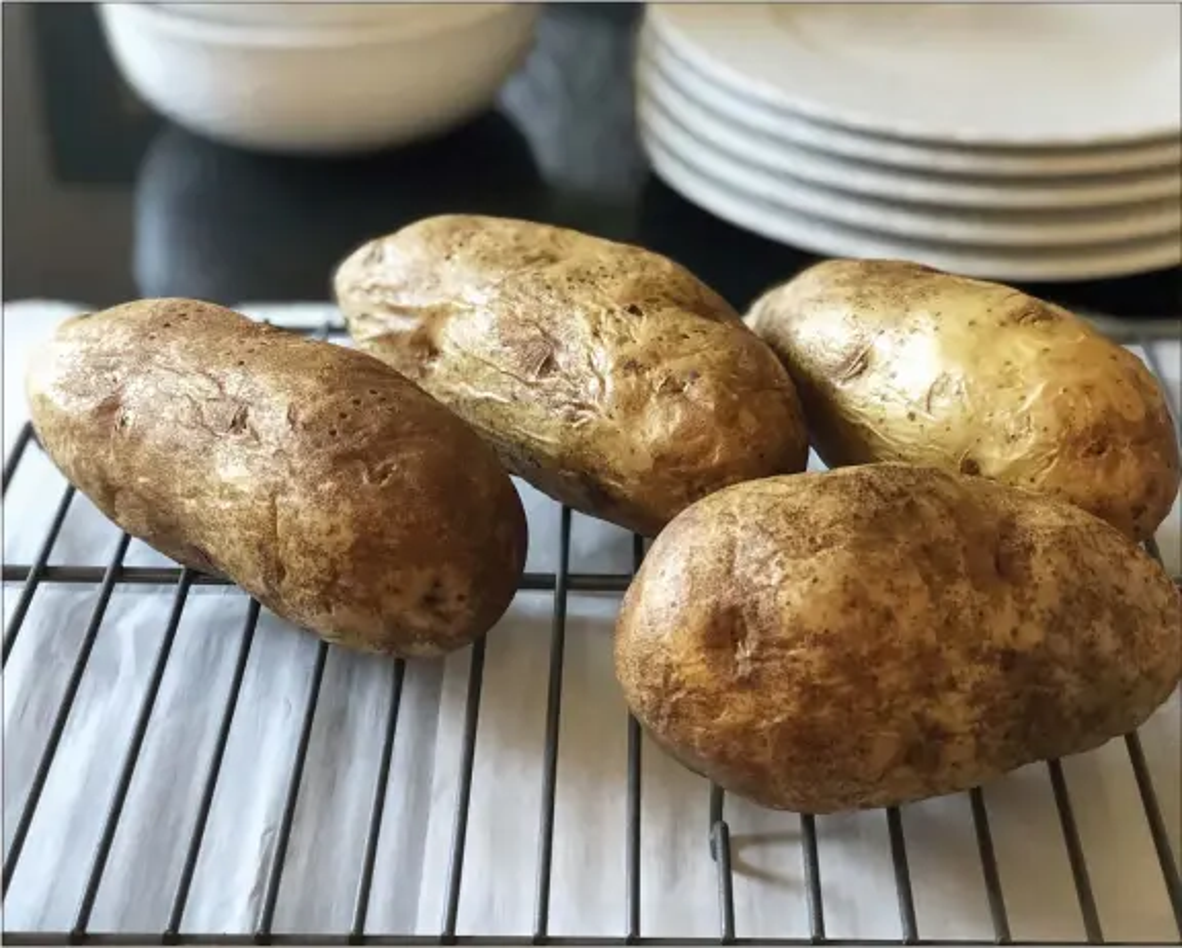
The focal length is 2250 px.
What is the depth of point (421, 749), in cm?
53.7
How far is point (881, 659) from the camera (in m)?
0.457
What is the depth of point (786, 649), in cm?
45.9
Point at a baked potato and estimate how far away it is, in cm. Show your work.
Location: (286, 472)
Edge pixels: (40, 349), (516, 587)
Span in pixels = sqrt((516 - 40)^2 + (587 - 349)^2) = 532 px
Real span ≈ 12.3 cm
Distance = focal length * real span / span in pixels = 2250 * 12.3 / 532 = 52.0 cm
